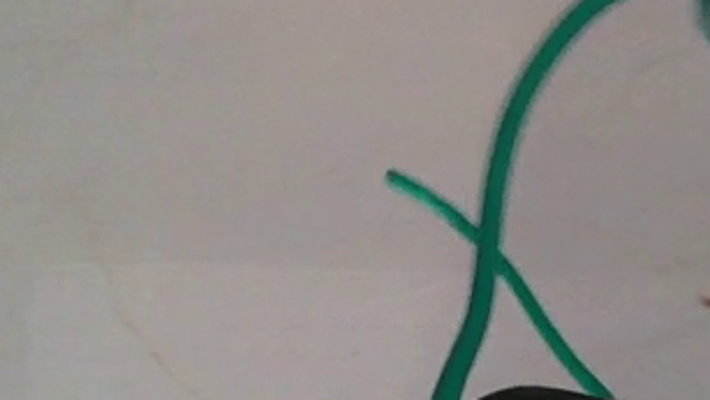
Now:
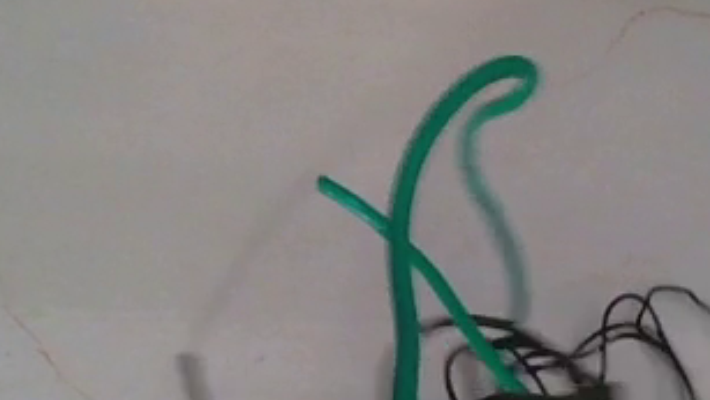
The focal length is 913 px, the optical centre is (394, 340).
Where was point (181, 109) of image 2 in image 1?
[273, 116]
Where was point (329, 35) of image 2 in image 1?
[412, 34]
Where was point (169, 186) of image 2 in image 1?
[264, 191]
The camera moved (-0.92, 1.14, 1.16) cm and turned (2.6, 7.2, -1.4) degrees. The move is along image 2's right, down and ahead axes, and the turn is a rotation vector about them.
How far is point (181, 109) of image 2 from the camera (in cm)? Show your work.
Match in image 1: (273, 116)
Lens distortion: small
With the camera's turn undone = (273, 116) rotated by (-2.6, -7.2, 1.4) degrees = (161, 150)
Disparity in y = 150 − 109 = 41 px
Pixels from centre = 150 − 340 = -190 px
Depth = (focal length × move down − pixels from centre × move ahead) ÷ disparity = (913 × 1.14 − (-190) × 1.16) ÷ 41 = (1040.82 − (-220.4)) ÷ 41 = 1261.22 ÷ 41 = 30.8 cm
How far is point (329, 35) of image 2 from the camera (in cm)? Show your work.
Match in image 1: (412, 34)
Lens distortion: small
With the camera's turn undone = (412, 34) rotated by (-2.6, -7.2, 1.4) degrees = (304, 77)
Disparity in y = 77 − 35 = 42 px
Pixels from centre = 77 − 340 = -263 px
Depth = (focal length × move down − pixels from centre × move ahead) ÷ disparity = (913 × 1.14 − (-263) × 1.16) ÷ 42 = (1040.82 − (-305.08)) ÷ 42 = 1345.9 ÷ 42 = 32.0 cm
